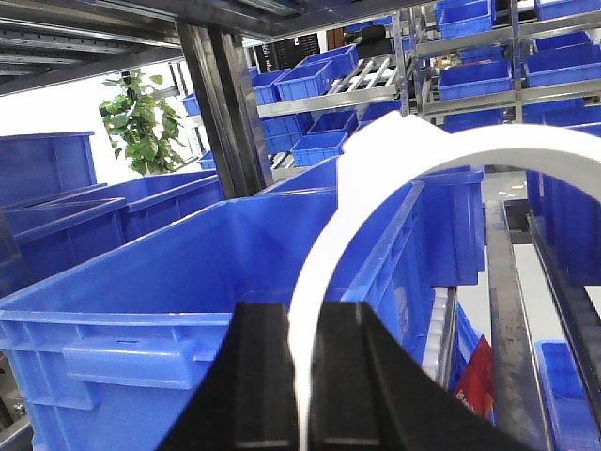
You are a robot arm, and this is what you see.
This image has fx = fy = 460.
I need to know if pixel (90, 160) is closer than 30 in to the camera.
No.
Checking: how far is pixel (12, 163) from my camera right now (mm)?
1134 mm.
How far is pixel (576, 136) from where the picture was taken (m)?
0.105 m.
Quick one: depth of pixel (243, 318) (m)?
0.106 m.
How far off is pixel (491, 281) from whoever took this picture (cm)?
63.6 cm.
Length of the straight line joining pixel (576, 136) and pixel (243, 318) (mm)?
86 mm.
